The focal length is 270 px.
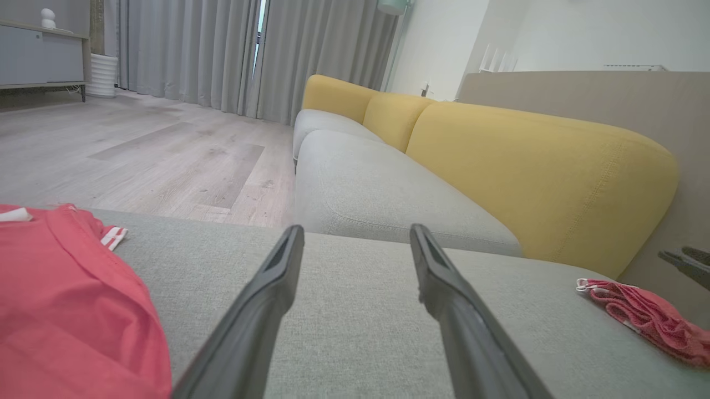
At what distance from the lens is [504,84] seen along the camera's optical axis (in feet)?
4.50

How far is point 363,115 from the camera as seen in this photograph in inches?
103.34

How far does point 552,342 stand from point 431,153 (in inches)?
45.19

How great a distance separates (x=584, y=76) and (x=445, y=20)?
145.4 cm

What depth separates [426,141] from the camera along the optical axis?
4.658ft

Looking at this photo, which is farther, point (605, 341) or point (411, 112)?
point (411, 112)

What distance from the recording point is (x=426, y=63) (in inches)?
88.90

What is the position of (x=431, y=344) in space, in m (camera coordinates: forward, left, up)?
(0.250, -0.071, -0.124)

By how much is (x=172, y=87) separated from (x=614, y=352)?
12.683 ft

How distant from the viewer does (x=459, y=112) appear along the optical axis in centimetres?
122.4

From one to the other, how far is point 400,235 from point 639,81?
936 millimetres

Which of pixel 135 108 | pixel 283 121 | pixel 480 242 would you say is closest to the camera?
pixel 480 242

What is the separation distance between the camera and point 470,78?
1665 millimetres

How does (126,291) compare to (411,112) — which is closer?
(126,291)

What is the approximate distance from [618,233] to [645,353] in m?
0.47

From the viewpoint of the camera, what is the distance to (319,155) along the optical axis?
0.98 metres

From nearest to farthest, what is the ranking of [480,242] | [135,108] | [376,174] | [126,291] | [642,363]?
[126,291]
[642,363]
[480,242]
[376,174]
[135,108]

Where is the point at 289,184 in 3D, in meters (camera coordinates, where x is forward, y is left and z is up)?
(1.581, 0.381, 0.163)

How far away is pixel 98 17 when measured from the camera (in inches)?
82.71

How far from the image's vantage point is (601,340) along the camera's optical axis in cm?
32.0

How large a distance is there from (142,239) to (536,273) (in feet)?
1.92

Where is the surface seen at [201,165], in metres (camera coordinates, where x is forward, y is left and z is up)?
(1.474, 0.842, 0.254)
